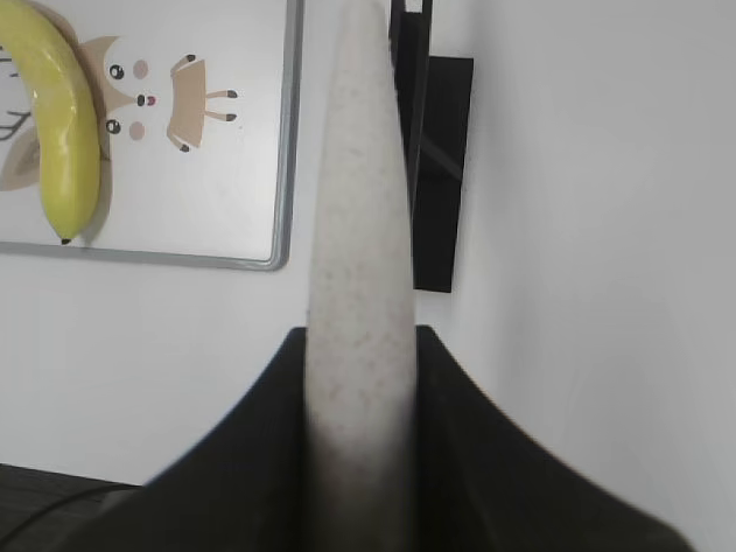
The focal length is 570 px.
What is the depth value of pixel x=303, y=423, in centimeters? 9.1
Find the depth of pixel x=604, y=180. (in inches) 14.8
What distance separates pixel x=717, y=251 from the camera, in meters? 0.372
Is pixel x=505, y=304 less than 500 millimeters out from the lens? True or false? True.
